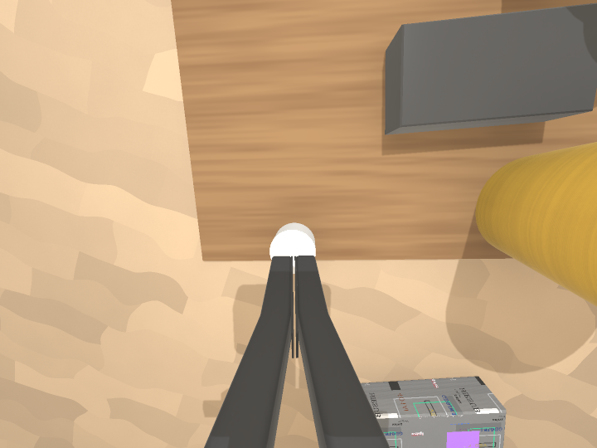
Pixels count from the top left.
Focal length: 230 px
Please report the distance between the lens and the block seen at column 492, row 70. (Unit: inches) approx. 3.4 in
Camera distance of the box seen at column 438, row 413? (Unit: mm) approx. 122 mm
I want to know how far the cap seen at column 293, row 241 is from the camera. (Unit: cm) approx. 10.9 cm
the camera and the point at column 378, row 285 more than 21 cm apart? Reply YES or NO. NO
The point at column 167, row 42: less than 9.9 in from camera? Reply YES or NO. YES
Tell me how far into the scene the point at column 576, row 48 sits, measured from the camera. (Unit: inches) approx. 3.3 in
